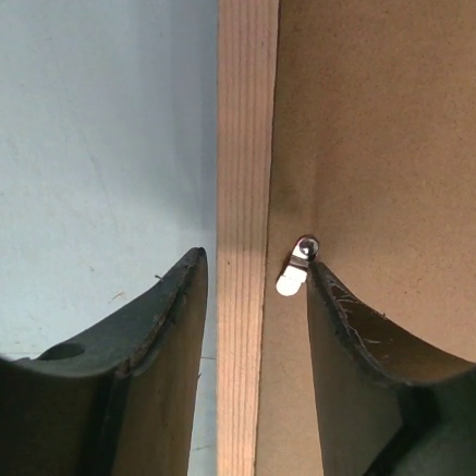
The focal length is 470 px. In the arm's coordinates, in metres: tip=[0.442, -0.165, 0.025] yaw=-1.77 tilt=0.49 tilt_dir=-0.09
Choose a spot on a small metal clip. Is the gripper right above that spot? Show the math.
Small metal clip: at (294, 271)
Going straight down, the gripper lands at: (258, 272)
Gap right in the picture ≈ 0.012 m
Gap up in the picture ≈ -0.003 m
Picture right, in the arm's axes = (cos(yaw), sin(yaw)) = (cos(-1.77), sin(-1.77)) = (-0.198, -0.980)
Picture up, in the arm's axes = (-sin(yaw), cos(yaw)) = (0.980, -0.198)
Move = gap right × picture right + gap up × picture up = 0.012 × (-0.198, -0.980) + (-0.003) × (0.980, -0.198) = (-0.005, -0.011) m
New position = tip + move = (0.442, -0.165) + (-0.005, -0.011) = (0.437, -0.176) m
Length of the move = √((-0.005)² + (-0.011)²) = 0.012 m
Lined up (within 0.02 m)? 0.012 < 0.02, so yes
